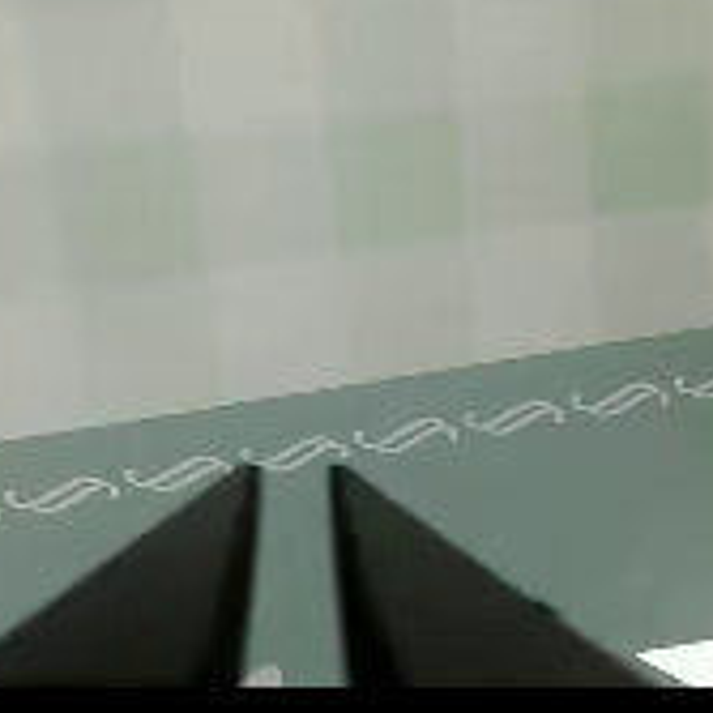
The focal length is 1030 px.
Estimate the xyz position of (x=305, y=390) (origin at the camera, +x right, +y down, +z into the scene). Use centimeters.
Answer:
(-1.5, 1.0, 30.6)

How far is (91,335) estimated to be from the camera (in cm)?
29.0

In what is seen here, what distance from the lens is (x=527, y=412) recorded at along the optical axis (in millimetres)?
322

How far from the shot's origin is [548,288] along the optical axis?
0.314 m

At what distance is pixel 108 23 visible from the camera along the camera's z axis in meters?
0.270

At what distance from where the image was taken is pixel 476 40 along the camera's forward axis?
29.1cm

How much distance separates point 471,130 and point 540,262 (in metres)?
0.045

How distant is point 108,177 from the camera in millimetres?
280

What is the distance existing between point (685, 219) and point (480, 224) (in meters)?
0.065

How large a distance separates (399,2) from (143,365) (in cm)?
12.5

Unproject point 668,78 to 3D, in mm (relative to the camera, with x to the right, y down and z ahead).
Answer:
(92, -82, 305)

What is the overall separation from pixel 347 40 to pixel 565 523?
0.165 meters

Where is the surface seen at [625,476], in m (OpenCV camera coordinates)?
(0.086, 0.038, 0.334)

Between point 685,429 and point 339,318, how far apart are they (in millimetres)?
120

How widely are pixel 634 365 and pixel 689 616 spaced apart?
9.1 centimetres

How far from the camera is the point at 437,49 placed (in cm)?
29.0

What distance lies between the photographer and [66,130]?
10.83 inches

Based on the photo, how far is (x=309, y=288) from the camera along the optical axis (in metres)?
0.300
